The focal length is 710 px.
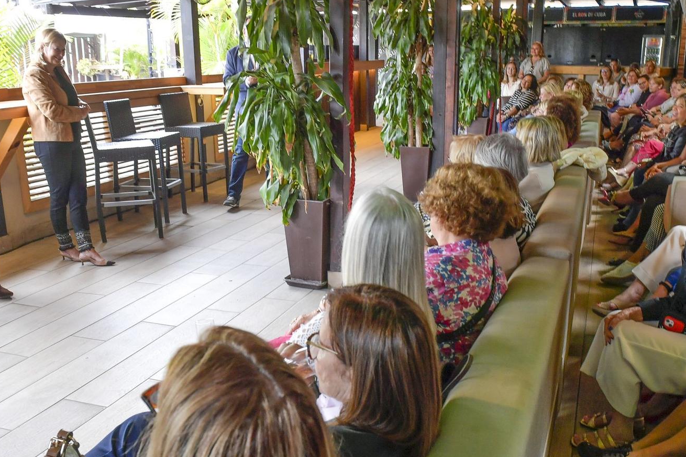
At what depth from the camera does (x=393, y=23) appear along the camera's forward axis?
6256mm

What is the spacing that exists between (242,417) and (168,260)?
4.26m

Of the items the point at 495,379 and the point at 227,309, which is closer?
the point at 495,379

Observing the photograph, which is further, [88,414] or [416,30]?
[416,30]

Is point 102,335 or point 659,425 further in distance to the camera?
point 102,335

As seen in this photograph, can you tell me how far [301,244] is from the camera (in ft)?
14.2

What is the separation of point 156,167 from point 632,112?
6218mm

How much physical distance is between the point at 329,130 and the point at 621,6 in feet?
59.1

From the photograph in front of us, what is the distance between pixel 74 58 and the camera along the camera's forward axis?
14.7 meters

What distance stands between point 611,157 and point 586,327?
5.56 metres

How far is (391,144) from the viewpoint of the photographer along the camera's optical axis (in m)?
6.64

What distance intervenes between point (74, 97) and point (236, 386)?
4348 millimetres

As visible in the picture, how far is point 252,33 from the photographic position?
4.02m

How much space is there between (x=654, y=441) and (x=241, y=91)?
16.1 feet

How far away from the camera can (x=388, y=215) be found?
6.08 feet

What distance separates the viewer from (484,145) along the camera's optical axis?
3.60 m

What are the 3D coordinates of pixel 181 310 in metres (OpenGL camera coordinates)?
(-0.90, -0.46, -3.97)

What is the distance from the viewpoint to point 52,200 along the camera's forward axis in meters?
4.78

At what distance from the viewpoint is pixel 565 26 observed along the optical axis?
19.3m

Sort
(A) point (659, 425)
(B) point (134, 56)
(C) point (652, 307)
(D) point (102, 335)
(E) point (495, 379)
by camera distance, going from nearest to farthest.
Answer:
(E) point (495, 379), (A) point (659, 425), (C) point (652, 307), (D) point (102, 335), (B) point (134, 56)

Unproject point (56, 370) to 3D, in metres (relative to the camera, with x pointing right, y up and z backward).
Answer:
(-1.29, -0.64, -3.20)

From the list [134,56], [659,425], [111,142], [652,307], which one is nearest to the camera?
[659,425]

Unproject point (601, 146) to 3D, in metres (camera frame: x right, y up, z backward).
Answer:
(2.98, 0.94, -8.16)
